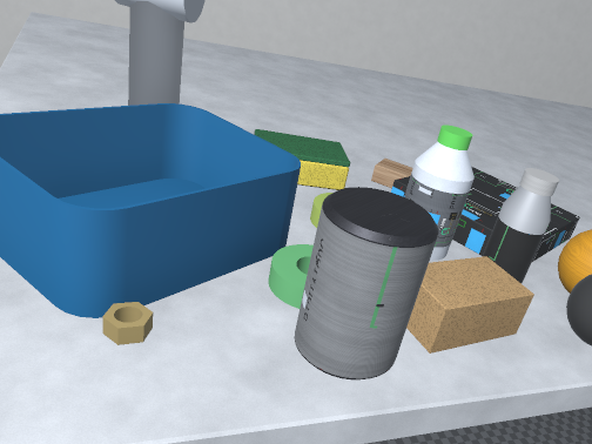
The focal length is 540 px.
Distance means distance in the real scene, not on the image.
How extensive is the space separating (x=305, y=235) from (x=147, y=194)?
0.501 feet

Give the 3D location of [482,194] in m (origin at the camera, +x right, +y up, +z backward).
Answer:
(0.221, 0.033, -0.625)

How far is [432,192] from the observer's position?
49.1 centimetres

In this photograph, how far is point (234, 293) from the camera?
419 millimetres

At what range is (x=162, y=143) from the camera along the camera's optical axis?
55.3cm

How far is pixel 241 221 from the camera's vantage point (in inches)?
16.78

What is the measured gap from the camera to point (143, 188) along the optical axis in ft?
1.783

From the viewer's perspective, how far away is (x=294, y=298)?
1.351 ft

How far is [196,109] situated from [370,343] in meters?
0.312

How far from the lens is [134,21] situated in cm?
53.9

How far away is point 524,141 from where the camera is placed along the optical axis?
1.036 meters

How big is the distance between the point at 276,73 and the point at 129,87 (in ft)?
1.891

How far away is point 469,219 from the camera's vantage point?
0.553 metres

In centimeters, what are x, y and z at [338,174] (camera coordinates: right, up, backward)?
(5.0, 5.4, -62.6)

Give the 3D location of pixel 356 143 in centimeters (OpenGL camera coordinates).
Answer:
(9.1, 11.5, -80.8)
